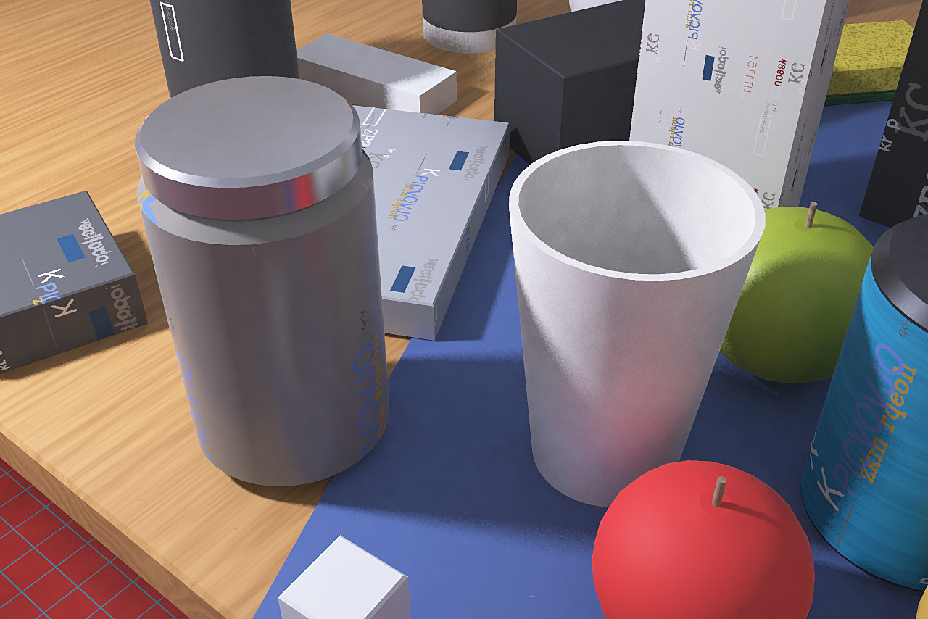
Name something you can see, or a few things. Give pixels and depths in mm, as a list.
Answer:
- block (376, 76): 597 mm

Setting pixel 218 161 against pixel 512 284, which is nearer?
pixel 218 161

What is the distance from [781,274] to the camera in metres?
0.37

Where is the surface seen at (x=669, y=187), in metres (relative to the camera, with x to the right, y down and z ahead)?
(0.072, -0.043, 0.345)

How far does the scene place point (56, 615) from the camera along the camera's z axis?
1.06 metres

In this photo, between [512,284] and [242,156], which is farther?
[512,284]

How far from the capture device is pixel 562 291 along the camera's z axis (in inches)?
11.68

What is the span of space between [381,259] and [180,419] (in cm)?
11.2

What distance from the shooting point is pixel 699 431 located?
392mm

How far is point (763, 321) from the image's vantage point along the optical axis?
1.235ft

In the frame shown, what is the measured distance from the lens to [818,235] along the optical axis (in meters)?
0.38

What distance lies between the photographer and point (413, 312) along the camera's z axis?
42.7 cm

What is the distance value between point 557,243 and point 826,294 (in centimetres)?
10.4

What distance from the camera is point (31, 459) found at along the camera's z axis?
0.39 meters

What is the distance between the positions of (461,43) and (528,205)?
36.4cm

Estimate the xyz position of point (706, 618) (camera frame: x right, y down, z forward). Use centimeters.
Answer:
(6.7, 8.5, 27.3)

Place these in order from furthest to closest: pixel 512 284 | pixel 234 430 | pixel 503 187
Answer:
1. pixel 503 187
2. pixel 512 284
3. pixel 234 430

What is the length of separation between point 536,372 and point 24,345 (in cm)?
22.7
